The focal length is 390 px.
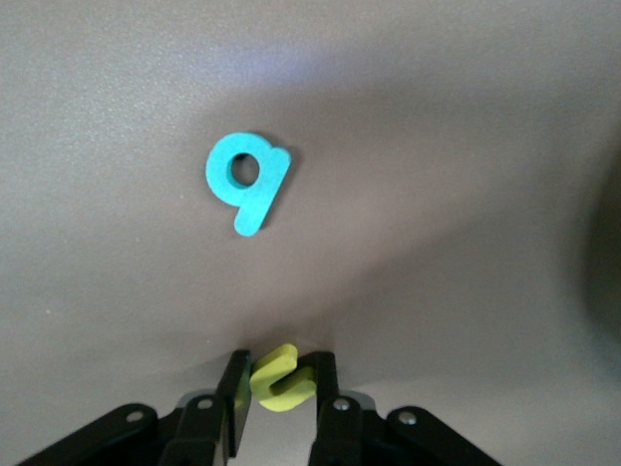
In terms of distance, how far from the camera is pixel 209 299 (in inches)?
5.81

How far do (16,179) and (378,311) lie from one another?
0.14 metres

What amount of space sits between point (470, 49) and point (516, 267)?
0.08 metres

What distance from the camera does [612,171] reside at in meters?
0.13

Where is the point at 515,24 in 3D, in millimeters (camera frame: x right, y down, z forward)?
(64, -65, 119)

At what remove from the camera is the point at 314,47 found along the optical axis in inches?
4.77

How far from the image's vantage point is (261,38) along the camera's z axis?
120 millimetres

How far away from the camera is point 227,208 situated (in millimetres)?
137

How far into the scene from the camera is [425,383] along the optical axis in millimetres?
161

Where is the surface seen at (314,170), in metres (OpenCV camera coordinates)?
(0.001, -0.022, 0.133)

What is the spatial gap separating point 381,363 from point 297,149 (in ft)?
0.30

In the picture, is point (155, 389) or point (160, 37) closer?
point (160, 37)

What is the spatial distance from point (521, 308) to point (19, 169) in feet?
0.63

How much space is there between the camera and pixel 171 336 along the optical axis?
15.3cm

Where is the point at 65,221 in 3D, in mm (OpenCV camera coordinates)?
(-88, -4, 138)

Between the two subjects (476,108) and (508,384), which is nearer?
(476,108)

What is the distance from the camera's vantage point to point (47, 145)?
0.425 ft

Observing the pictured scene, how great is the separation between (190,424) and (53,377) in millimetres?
89

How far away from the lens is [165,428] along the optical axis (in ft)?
0.37

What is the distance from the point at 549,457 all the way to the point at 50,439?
0.23 meters

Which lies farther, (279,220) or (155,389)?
(155,389)
